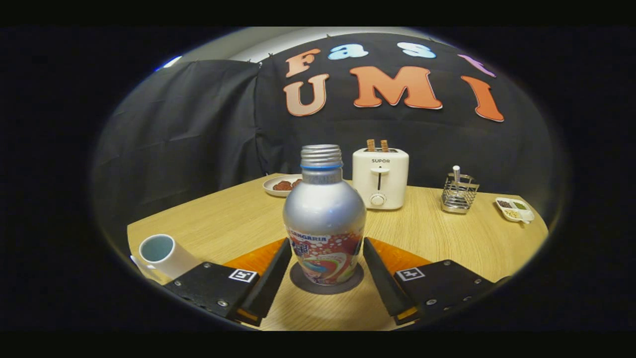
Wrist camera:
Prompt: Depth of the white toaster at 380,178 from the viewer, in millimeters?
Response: 350

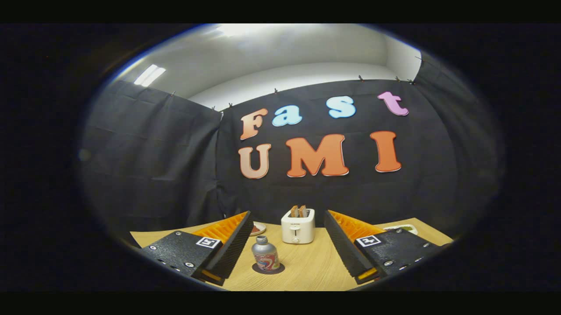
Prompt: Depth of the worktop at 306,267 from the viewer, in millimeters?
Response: 355

